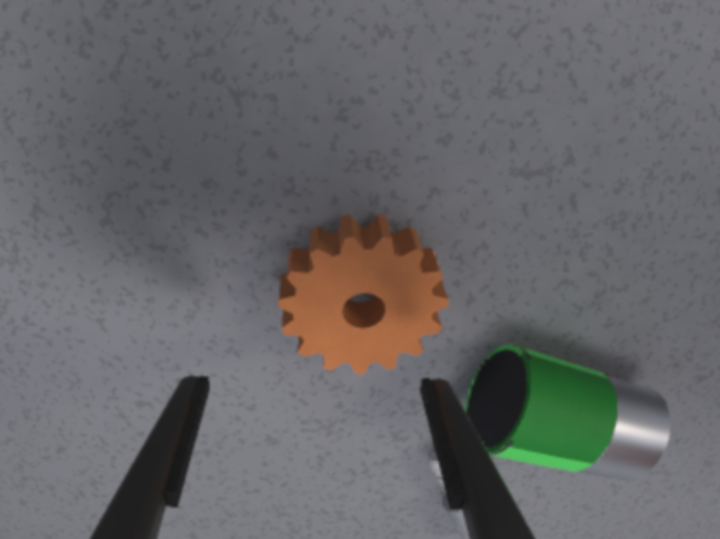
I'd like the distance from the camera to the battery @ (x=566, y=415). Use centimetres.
approx. 15.4 cm

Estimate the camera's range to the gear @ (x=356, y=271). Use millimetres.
approx. 144 mm

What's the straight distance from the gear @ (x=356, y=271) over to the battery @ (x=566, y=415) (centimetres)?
approx. 7.2 cm

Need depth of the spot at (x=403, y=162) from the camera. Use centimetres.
approx. 14.3 cm

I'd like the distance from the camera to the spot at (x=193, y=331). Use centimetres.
approx. 16.6 cm

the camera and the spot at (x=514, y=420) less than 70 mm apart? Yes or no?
no

